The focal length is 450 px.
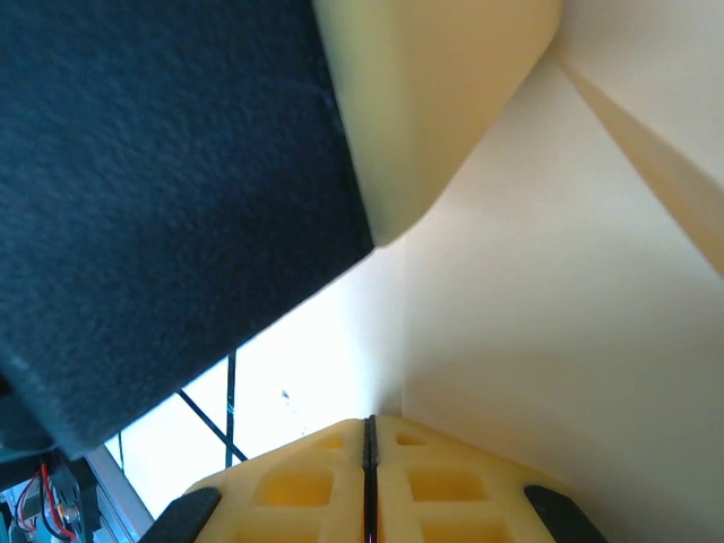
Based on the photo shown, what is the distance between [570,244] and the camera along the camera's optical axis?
0.06 m

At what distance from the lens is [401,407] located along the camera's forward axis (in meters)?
0.09

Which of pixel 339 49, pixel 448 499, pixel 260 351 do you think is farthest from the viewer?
pixel 260 351

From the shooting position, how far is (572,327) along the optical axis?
0.207 ft

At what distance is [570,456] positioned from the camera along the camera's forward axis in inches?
2.65

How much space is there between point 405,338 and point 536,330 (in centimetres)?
2.6

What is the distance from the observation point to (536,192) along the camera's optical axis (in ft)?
0.20

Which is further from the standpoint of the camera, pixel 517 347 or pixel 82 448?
pixel 517 347

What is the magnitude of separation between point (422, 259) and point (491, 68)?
0.139 feet

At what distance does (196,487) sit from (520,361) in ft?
0.17

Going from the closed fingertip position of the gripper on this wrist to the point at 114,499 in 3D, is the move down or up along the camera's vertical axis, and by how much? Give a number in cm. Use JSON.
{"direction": "down", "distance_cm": 10.1}

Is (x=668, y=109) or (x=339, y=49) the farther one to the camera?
(x=668, y=109)

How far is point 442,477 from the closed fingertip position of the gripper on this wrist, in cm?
2.6

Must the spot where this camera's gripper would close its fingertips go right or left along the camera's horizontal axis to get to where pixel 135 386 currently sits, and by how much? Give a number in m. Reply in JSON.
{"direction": "left", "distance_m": 0.021}

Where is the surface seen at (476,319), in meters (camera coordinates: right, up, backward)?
(0.019, -0.007, -0.073)

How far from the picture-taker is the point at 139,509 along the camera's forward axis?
238mm

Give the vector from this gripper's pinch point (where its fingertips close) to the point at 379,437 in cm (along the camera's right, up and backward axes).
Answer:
(0.1, 0.6, 1.5)

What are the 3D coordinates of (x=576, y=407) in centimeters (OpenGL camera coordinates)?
(3.2, -1.9, -6.5)

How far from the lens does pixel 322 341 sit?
102mm

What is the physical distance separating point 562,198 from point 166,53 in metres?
0.05

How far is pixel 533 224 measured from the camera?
64 mm

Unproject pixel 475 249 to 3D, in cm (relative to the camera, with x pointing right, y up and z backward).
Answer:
(1.8, 0.4, -7.1)

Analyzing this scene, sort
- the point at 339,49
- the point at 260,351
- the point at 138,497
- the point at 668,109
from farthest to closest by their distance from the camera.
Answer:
the point at 138,497
the point at 260,351
the point at 668,109
the point at 339,49

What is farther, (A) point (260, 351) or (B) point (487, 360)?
(A) point (260, 351)

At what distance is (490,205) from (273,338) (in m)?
0.07

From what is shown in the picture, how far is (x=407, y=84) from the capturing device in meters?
0.03

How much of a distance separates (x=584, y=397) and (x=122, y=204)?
0.207 ft
